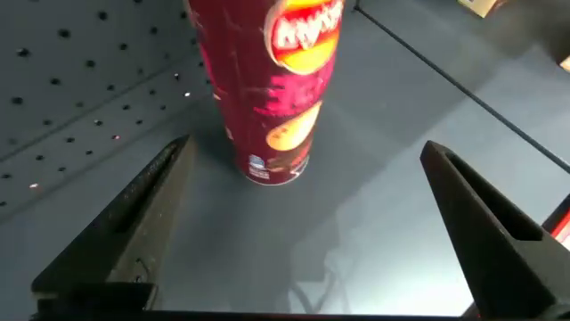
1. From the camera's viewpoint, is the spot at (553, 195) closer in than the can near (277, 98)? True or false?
False
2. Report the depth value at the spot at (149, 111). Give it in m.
0.244 m or so.
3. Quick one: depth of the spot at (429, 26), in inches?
It's about 11.9 in away.
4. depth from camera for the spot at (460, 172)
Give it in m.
0.106 m, roughly.
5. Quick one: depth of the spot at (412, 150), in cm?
About 24.5 cm.
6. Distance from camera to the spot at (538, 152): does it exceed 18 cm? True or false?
True
